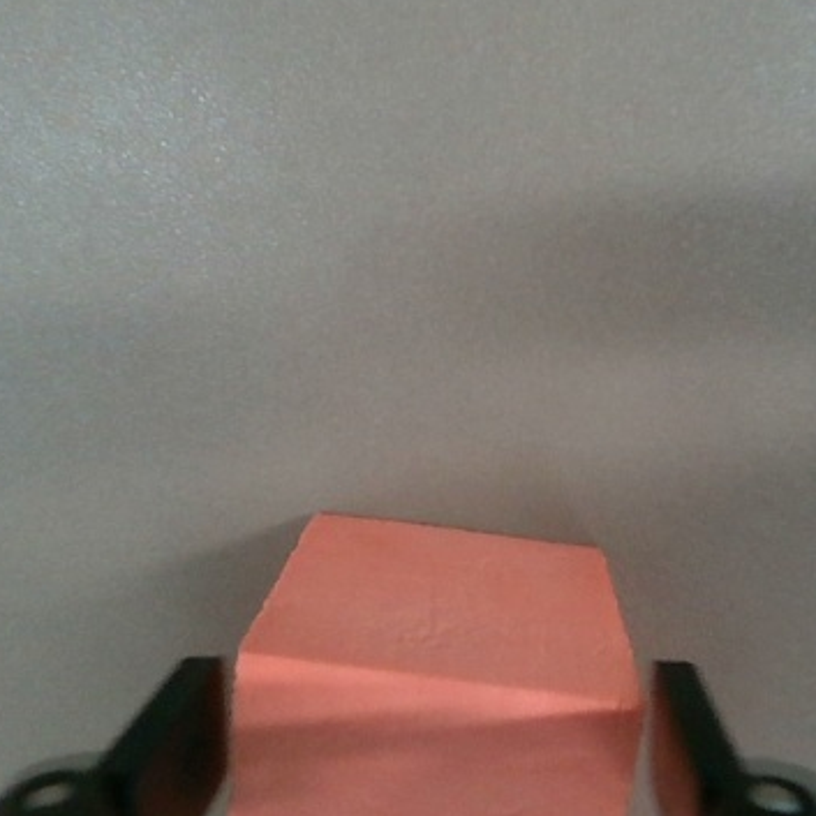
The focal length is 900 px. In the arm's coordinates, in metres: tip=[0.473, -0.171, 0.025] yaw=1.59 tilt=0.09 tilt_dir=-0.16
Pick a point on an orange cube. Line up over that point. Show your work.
Orange cube: at (438, 750)
Spot straight below the gripper: (436, 725)
Gap right in the picture ≈ 0.002 m
Gap up in the picture ≈ 0.013 m (measured in the arm's xy plane; from this camera angle, the point appears below the landing spot)
Picture right, in the arm's axes = (cos(yaw), sin(yaw)) = (cos(1.59), sin(1.59)) = (-0.019, 1.000)
Picture up, in the arm's axes = (-sin(yaw), cos(yaw)) = (-1.000, -0.019)
Move = gap right × picture right + gap up × picture up = 0.002 × (-0.019, 1.000) + 0.013 × (-1.000, -0.019) = (-0.013, 0.002) m
New position = tip + move = (0.473, -0.171) + (-0.013, 0.002) = (0.460, -0.169) m
Length of the move = √((-0.013)² + 0.002²) = 0.013 m
Lined up before moving (within 0.02 m)? 0.013 < 0.02, so yes
